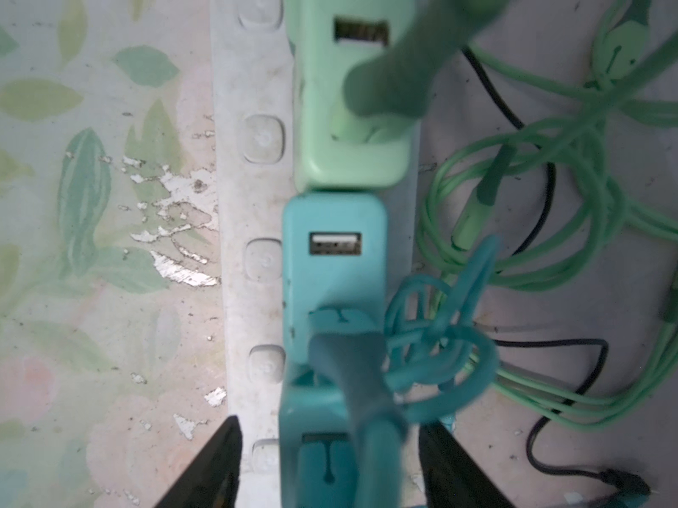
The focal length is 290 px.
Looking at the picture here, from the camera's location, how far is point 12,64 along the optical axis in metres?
0.12

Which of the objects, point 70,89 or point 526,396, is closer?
point 70,89

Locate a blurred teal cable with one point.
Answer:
(370,409)

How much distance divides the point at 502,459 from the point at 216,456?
0.575 ft

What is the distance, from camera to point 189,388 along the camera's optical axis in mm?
149

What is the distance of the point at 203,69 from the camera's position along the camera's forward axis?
129 mm

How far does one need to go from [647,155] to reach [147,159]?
0.797 feet

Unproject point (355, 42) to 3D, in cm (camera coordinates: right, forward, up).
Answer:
(0.4, 7.1, 4.8)

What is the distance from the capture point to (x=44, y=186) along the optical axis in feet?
0.42

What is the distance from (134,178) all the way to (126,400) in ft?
0.36

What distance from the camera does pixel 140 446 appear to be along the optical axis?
0.496 ft

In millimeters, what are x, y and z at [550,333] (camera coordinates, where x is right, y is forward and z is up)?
(115, 161, -41)

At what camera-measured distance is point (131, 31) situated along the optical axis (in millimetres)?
125

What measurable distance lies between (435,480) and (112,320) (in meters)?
0.16

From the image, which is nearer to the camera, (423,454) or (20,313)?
(423,454)

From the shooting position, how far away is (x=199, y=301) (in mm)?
143

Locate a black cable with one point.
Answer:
(530, 444)

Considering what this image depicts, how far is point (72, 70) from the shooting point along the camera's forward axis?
0.12 m

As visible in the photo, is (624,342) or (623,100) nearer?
(623,100)
